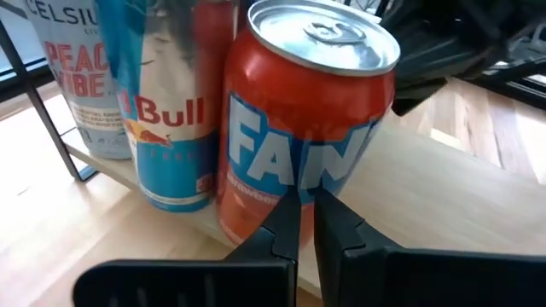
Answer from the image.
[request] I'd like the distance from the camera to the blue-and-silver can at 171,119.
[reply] 12.4 cm.
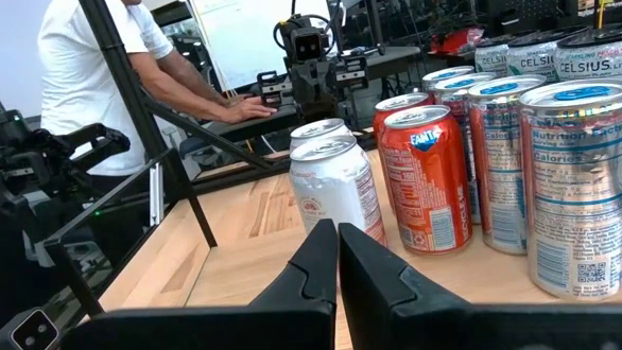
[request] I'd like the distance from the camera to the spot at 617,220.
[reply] 20.0 cm.
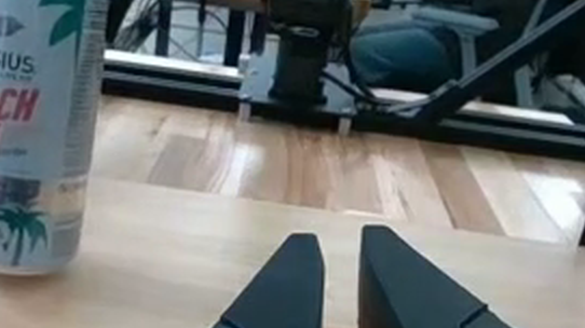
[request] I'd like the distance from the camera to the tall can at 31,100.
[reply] 29.3 cm.
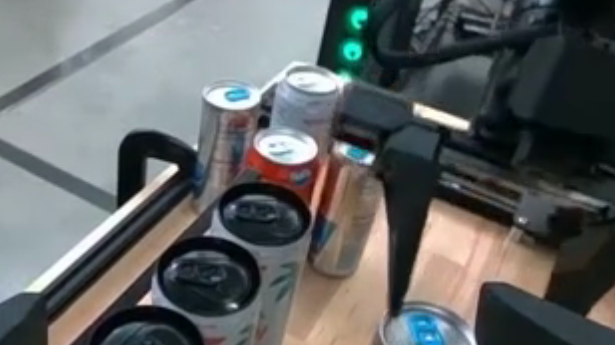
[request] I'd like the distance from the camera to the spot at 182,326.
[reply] 29.5 cm.
